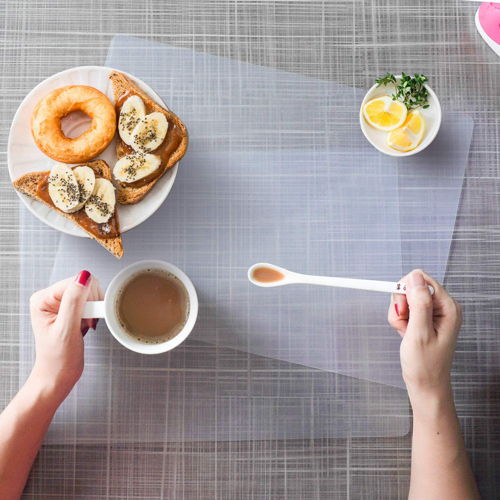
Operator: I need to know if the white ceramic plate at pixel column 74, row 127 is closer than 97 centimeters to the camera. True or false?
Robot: true
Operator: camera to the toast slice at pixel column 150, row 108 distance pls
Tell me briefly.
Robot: Estimated at 67.2 centimeters.
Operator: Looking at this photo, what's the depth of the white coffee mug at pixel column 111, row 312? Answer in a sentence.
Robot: The depth is 65.6 centimeters.
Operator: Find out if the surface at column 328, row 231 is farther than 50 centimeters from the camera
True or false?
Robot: true
